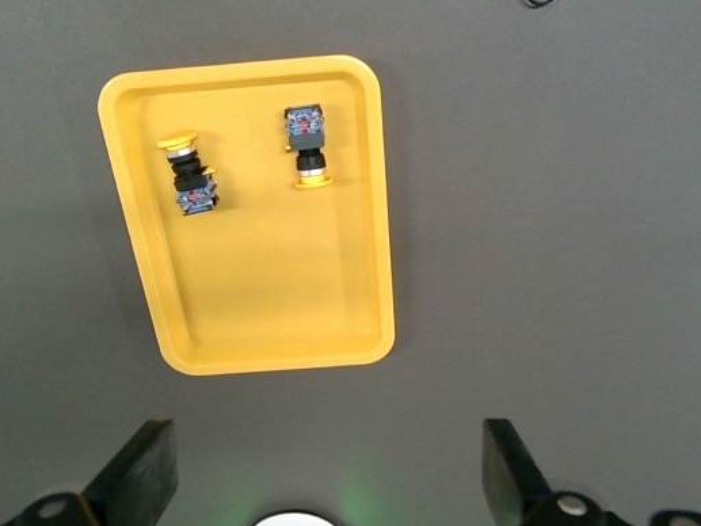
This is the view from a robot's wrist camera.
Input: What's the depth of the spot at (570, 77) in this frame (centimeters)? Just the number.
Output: 51.2
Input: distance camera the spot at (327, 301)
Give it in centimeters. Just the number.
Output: 61.8
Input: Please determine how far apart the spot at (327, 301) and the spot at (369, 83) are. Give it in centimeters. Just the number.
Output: 25.2
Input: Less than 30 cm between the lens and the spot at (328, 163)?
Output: no
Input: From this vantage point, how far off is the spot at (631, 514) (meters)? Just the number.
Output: 0.728
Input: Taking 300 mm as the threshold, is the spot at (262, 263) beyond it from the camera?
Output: yes
